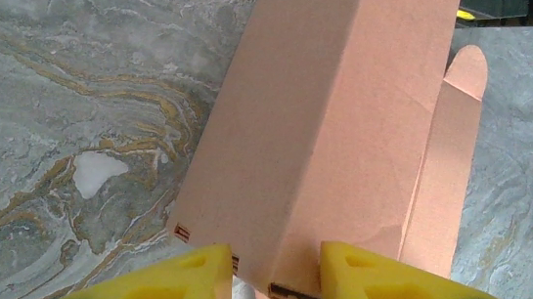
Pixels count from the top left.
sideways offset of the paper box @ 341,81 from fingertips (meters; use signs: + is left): -0.018
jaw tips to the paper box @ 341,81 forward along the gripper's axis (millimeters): 29
